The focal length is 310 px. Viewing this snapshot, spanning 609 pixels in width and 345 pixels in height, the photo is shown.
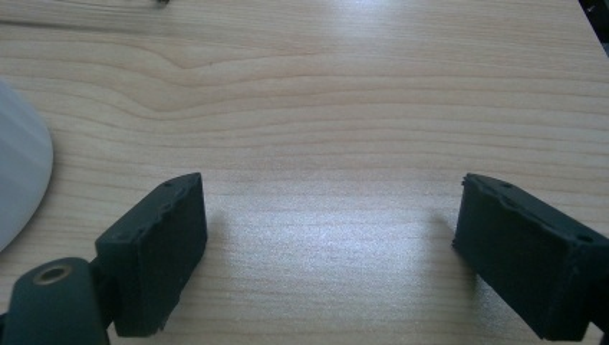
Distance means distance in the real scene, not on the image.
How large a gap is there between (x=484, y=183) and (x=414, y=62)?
84 mm

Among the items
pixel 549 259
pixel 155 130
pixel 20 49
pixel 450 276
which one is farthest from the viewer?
pixel 20 49

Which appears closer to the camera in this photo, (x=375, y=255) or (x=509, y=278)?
(x=509, y=278)

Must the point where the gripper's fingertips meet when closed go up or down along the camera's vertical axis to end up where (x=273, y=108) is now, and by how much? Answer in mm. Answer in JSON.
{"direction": "up", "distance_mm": 33}

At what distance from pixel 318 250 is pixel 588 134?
120 millimetres

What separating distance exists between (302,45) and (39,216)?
0.410 ft

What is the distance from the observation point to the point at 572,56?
14.6 cm

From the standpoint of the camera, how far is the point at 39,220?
0.106 meters

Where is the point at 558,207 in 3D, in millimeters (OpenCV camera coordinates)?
(91, 13, 110)

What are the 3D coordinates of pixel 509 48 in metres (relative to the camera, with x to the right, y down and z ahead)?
(0.098, -0.059, 0.148)

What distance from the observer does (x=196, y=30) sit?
0.502 feet

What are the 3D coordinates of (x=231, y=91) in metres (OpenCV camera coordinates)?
(-0.031, -0.035, 0.134)

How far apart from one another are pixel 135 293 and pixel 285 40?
126mm

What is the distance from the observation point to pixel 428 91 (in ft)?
0.443

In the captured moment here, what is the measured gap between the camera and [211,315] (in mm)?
93

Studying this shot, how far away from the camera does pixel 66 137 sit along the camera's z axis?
0.123 metres

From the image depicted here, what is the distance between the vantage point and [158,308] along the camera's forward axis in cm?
6.7

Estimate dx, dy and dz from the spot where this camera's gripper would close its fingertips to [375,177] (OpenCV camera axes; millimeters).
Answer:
(17, -5, 3)

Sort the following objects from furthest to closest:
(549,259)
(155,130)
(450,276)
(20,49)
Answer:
(20,49)
(155,130)
(450,276)
(549,259)

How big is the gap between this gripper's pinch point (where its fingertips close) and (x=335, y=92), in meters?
0.046

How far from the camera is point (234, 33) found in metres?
0.152

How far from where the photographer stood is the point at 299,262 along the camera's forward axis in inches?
3.96

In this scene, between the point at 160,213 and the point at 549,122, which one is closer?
the point at 160,213

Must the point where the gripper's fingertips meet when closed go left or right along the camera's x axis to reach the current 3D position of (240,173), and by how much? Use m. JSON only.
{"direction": "left", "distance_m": 0.032}

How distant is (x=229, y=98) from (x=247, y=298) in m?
0.081

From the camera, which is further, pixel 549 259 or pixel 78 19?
pixel 78 19

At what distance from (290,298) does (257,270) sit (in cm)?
1.3
